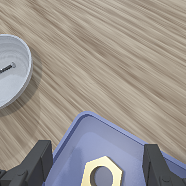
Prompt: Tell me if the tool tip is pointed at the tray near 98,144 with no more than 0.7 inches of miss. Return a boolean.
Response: false

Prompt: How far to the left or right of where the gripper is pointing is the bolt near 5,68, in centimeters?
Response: 14.9 centimeters to the left

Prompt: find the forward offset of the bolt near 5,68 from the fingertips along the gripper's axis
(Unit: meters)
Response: 0.142 meters

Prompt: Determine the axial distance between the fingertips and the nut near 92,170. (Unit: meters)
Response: 0.026 meters

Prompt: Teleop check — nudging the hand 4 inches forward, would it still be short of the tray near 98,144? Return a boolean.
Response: false

